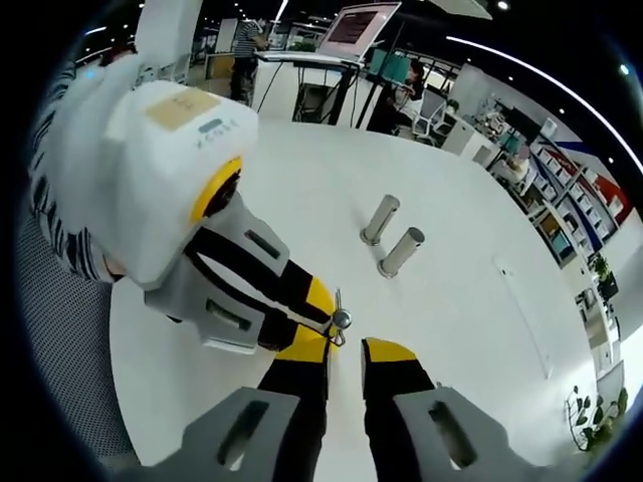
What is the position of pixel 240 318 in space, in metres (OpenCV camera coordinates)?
(-0.050, 0.039, 0.099)

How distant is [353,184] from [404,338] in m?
0.240

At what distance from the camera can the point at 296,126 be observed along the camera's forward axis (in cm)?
42.5

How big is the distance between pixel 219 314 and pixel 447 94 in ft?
20.906

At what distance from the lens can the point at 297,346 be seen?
9.3 centimetres

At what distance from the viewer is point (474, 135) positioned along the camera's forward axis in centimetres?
232.4

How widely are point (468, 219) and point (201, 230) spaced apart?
0.462 m

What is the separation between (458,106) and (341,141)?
4.358 metres

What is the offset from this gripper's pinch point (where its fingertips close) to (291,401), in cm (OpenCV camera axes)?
(-1.8, -1.0, -7.0)

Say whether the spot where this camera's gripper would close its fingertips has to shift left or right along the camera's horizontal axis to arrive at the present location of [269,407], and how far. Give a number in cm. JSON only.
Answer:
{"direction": "left", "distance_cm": 2.5}

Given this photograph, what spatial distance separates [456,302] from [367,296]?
0.131 meters

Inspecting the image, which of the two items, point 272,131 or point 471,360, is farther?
point 272,131

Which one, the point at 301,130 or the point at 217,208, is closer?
the point at 217,208

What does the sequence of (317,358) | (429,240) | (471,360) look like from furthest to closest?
(429,240)
(471,360)
(317,358)

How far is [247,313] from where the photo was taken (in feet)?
0.336

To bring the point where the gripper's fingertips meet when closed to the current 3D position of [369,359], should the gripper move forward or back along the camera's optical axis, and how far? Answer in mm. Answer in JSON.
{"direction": "back", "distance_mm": 42}

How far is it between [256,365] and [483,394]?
0.855ft

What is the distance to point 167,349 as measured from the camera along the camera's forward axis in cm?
12.1

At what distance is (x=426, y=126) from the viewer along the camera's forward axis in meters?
2.003

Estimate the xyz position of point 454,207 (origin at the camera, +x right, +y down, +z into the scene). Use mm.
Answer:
(255, -82, 398)

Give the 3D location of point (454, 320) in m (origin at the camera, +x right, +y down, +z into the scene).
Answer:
(0.147, 0.093, 0.221)

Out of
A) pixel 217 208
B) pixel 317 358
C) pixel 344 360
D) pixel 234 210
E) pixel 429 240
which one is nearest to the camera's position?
pixel 217 208

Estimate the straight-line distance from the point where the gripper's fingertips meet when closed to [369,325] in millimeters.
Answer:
75

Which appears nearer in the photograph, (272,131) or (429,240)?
(429,240)

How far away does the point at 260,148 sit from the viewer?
13.01 inches

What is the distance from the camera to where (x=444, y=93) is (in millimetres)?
4016

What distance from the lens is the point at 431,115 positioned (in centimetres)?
197.8
